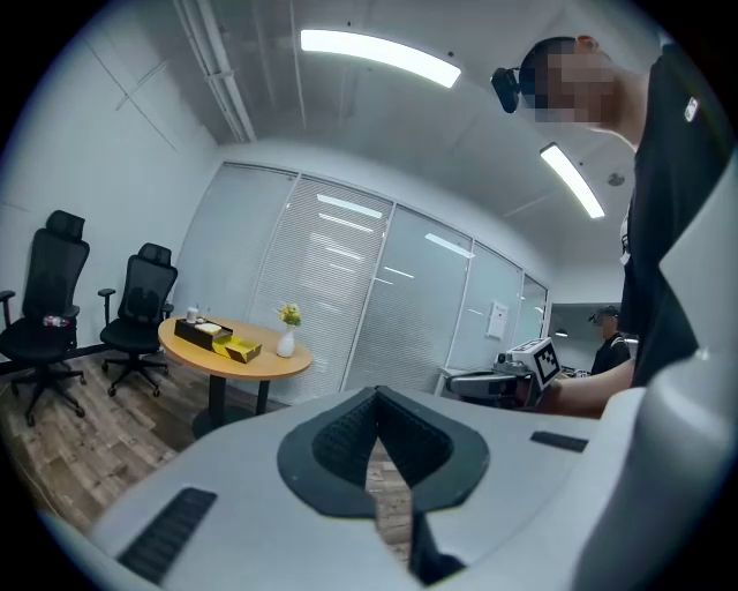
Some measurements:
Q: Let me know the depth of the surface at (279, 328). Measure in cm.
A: 155.0 centimeters.
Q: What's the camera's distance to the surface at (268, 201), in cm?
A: 155.4 centimeters.
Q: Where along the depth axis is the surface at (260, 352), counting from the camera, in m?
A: 0.873 meters.
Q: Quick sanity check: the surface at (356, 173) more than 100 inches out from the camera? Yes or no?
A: No.
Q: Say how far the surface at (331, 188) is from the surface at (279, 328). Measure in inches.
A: 60.9 inches.
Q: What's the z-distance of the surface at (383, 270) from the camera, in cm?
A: 175.2 centimeters.
